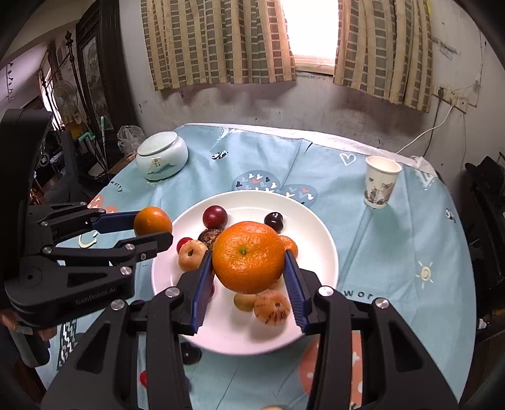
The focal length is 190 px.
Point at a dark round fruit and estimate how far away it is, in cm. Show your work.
Location: (214, 218)
Edge pixels: (202, 217), (227, 217)
Span in pixels = 227 − 202 = 25 px
Real span ≈ 3.9 cm
Depth = focal length × real span / span in pixels = 190 × 3.9 / 25 = 29.6 cm
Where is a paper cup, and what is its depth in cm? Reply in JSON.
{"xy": [383, 171], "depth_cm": 26.4}
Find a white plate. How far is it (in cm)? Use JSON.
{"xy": [228, 330], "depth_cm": 20.0}
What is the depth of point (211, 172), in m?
0.428
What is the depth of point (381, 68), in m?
0.463
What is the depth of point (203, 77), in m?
0.898
